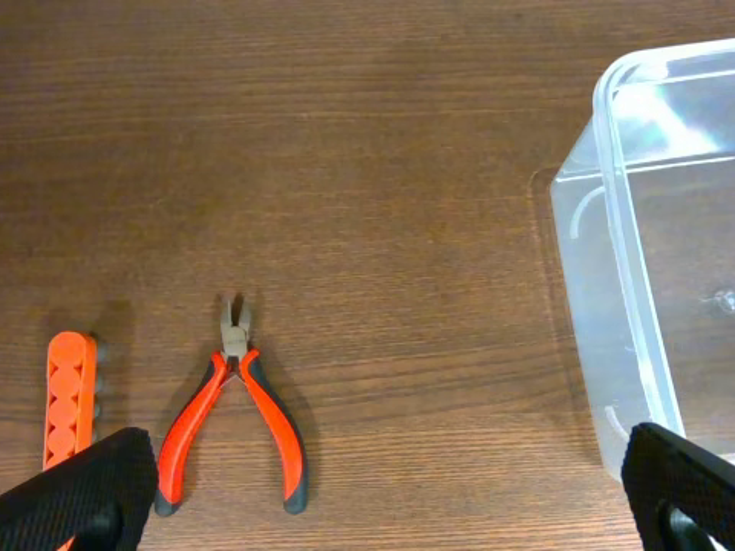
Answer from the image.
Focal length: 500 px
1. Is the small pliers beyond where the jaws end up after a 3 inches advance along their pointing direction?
Yes.
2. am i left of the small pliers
No.
